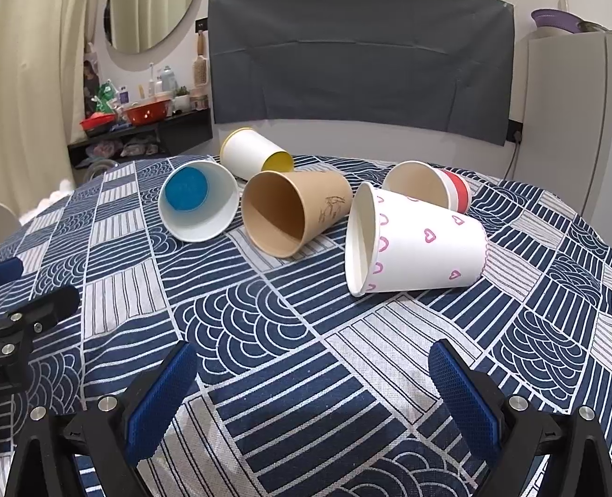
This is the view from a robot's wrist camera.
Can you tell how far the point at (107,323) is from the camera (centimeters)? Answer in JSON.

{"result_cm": 16.5}

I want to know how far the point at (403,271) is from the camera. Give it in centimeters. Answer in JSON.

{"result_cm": 16.3}

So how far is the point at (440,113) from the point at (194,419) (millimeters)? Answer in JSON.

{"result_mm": 1088}

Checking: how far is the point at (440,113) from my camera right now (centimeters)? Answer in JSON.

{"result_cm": 86.7}

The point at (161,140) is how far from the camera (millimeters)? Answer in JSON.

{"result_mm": 832}

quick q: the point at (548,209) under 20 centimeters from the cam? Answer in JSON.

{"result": false}

